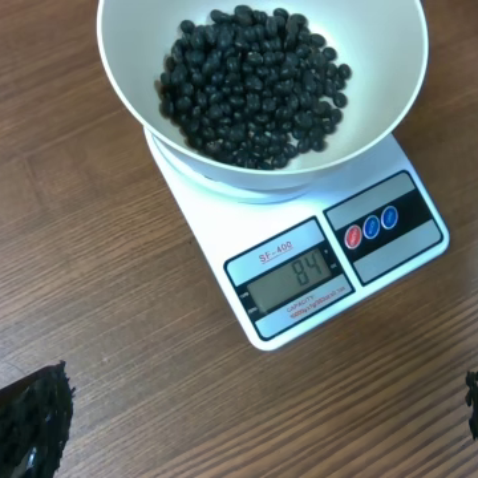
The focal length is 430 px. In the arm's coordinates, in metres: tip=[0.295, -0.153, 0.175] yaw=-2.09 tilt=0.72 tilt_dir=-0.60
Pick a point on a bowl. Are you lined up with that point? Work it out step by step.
Bowl: pixel (376, 31)
Going straight down, the gripper lands at: (258, 368)
Error right in the image ≈ 0.065 m
Error up in the image ≈ 0.201 m
Image right, in the arm's axes = (cos(yaw), sin(yaw)) = (cos(-2.09), sin(-2.09)) = (-0.496, -0.868)
Image up, in the arm's axes = (-sin(yaw), cos(yaw)) = (0.868, -0.496)
Move = error right × image right + error up × image up = 0.065 × (-0.496, -0.868) + 0.201 × (0.868, -0.496) = (0.142, -0.156) m
Target = tip + move = (0.295, -0.153) + (0.142, -0.156) = (0.437, -0.309) m
Length of the move = √(0.142² + (-0.156)²) = 0.211 m
Lined up (within 0.02 m)? 0.211 ≥ 0.02, so no
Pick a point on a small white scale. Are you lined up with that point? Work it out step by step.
Small white scale: pixel (304, 251)
Going straight down, the gripper lands at: (258, 368)
Error right in the image ≈ 0.026 m
Error up in the image ≈ 0.073 m
Image right, in the arm's axes = (cos(yaw), sin(yaw)) = (cos(-2.09), sin(-2.09)) = (-0.496, -0.868)
Image up, in the arm's axes = (-sin(yaw), cos(yaw)) = (0.868, -0.496)
Move = error right × image right + error up × image up = 0.026 × (-0.496, -0.868) + 0.073 × (0.868, -0.496) = (0.050, -0.059) m
Target = tip + move = (0.295, -0.153) + (0.050, -0.059) = (0.345, -0.212) m
Length of the move = √(0.050² + (-0.059)²) = 0.077 m
Lined up (within 0.02 m)? 0.077 ≥ 0.02, so no
